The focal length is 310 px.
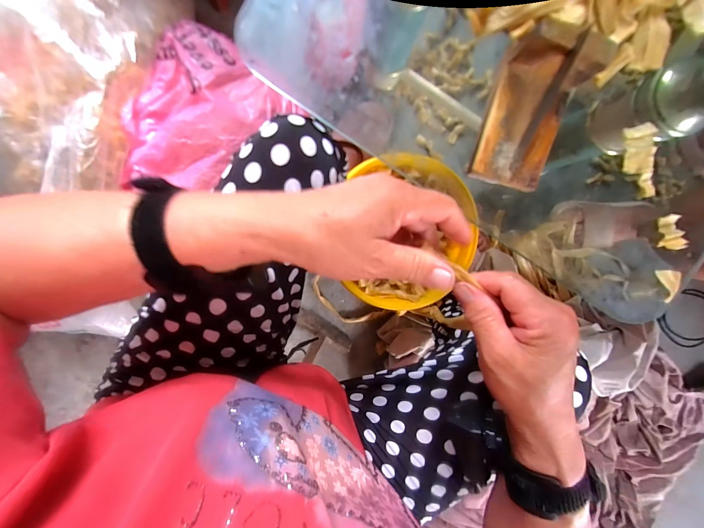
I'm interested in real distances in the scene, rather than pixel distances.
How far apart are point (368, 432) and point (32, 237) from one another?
343 mm

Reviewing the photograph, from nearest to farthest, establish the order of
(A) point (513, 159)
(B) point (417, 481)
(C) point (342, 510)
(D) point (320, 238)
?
(D) point (320, 238)
(C) point (342, 510)
(A) point (513, 159)
(B) point (417, 481)

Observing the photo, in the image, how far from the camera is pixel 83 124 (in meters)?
0.473

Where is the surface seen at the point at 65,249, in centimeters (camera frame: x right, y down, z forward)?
(-15.8, -0.8, 16.8)

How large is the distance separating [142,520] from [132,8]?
734mm

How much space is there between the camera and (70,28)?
45.6 cm

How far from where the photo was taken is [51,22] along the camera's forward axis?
437 millimetres

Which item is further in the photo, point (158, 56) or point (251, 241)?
point (158, 56)

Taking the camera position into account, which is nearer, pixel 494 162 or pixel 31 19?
pixel 494 162

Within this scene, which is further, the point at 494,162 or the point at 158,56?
the point at 158,56

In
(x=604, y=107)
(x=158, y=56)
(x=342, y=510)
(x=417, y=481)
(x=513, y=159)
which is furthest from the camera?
(x=158, y=56)

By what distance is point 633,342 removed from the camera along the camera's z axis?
1.999 ft

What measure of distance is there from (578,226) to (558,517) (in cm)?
68.0

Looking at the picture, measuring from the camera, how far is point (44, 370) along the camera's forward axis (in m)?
0.734

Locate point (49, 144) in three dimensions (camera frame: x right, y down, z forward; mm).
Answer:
(-500, -197, 505)

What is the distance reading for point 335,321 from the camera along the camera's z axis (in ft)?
2.446

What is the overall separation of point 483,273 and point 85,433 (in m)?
0.286

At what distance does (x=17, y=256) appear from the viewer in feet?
0.531

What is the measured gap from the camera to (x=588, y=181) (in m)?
0.718

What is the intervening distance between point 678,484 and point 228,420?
1.129 m

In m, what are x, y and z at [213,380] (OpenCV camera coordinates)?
(-0.113, 0.096, 0.251)

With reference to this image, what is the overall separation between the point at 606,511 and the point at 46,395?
140.2cm

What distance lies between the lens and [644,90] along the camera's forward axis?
34.2 centimetres
